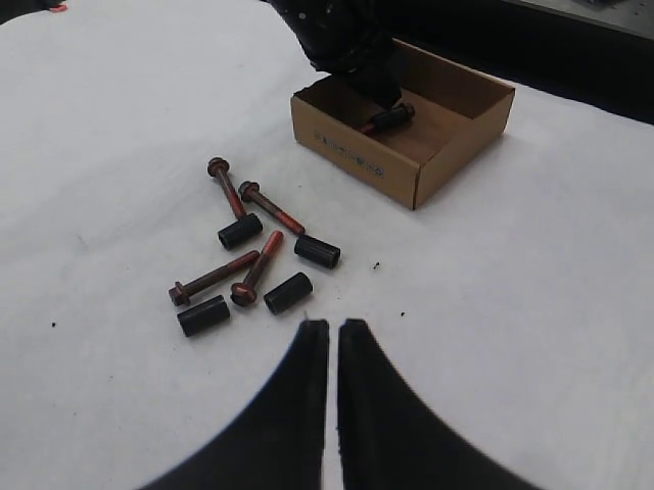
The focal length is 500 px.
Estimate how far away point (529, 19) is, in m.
0.586
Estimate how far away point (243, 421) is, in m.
0.081
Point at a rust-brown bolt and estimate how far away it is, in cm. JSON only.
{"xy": [180, 295], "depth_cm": 36.1}
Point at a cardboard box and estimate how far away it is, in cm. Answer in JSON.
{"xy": [462, 104], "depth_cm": 51.8}
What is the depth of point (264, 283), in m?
0.381
